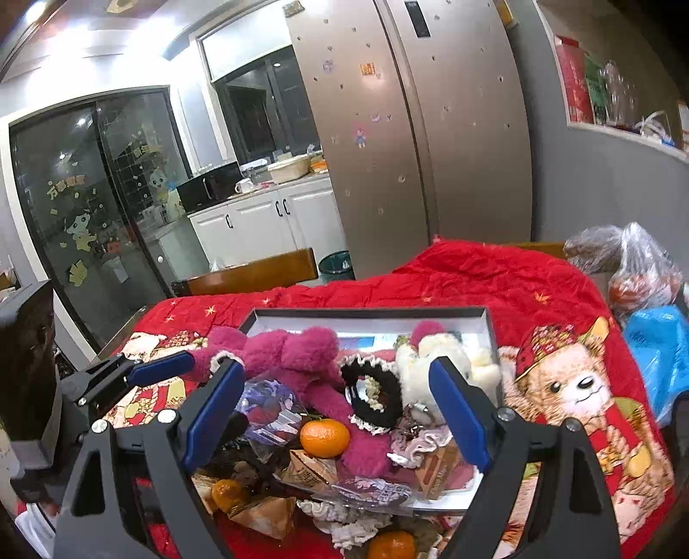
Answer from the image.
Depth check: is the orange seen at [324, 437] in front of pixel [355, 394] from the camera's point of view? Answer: yes
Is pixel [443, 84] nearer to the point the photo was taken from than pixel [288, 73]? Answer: yes
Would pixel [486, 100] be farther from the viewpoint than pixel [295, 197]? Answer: no
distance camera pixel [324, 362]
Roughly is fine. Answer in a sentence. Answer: Measured from the camera, pixel [324, 362] is 8 inches away.
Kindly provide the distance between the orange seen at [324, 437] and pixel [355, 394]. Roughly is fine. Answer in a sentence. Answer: From the orange seen at [324, 437] to pixel [355, 394] it is 2 inches.
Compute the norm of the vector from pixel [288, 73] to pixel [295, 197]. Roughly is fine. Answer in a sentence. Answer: distance from pixel [288, 73] to pixel [295, 197] is roughly 41 inches
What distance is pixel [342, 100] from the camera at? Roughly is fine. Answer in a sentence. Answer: Pixel [342, 100] sits 34 inches from the camera.
